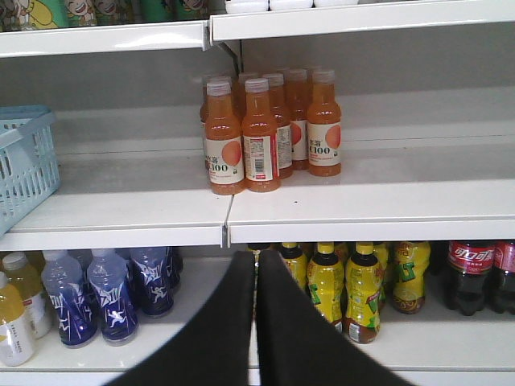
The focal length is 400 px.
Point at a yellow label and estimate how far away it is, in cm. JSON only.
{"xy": [324, 277], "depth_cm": 71.6}
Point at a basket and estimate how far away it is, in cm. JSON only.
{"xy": [29, 173], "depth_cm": 68.6}
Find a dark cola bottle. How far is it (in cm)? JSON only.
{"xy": [471, 256], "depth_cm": 74.8}
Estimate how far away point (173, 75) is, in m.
0.88
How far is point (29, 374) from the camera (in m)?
0.75
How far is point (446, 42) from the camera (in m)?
0.81
